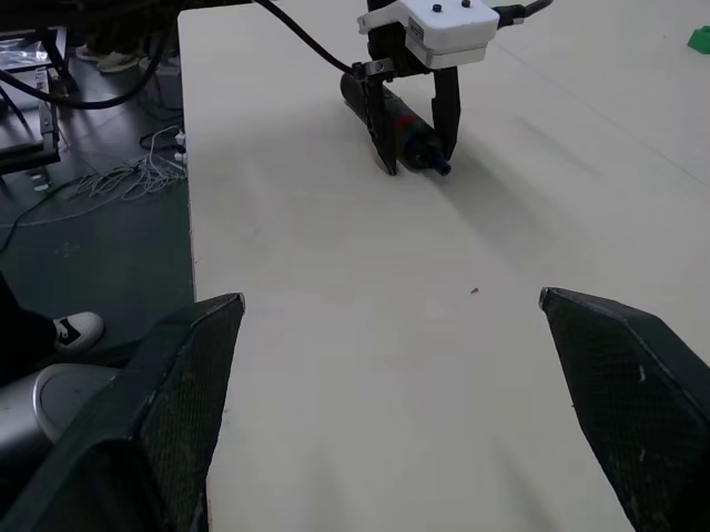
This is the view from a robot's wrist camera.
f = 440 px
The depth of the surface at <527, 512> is 16 cm.
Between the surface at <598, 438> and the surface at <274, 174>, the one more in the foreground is the surface at <598, 438>.
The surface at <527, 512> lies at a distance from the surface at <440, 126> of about 27 cm.
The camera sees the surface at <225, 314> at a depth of 9 cm.
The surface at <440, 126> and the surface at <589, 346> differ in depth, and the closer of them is the surface at <589, 346>.
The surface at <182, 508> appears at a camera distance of 7 cm.
